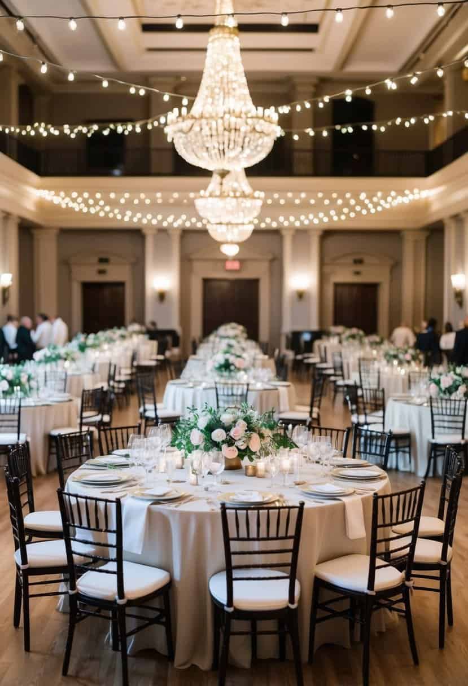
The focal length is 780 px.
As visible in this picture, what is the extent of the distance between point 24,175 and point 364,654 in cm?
1646

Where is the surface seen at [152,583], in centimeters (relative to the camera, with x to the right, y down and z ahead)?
(-40, 118, 386)

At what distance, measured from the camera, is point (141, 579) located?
3.89 meters

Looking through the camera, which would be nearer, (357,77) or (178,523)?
(178,523)

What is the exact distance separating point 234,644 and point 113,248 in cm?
1875

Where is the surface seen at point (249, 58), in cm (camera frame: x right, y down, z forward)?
(38, -709, 1955)

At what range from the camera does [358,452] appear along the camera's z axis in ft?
18.9

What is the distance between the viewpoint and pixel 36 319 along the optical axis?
71.5 ft

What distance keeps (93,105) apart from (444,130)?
9.69 m

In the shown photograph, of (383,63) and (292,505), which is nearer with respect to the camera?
(292,505)

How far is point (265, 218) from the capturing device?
803 inches

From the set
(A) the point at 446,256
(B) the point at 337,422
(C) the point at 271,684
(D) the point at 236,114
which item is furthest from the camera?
(A) the point at 446,256

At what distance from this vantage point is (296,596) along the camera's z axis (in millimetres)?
3713

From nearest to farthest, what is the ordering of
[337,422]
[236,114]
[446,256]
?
[236,114] → [337,422] → [446,256]

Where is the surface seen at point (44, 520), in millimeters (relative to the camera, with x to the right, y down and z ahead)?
(-1137, 1068, 4699)

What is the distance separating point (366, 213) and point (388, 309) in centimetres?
396

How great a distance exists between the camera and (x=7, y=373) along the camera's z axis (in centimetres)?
841

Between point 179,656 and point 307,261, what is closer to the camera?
point 179,656

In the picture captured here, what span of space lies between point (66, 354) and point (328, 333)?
10299 mm

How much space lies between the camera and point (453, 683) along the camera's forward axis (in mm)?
3820

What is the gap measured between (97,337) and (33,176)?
19.6ft

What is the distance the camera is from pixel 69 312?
22.4m

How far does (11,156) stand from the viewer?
1786 cm
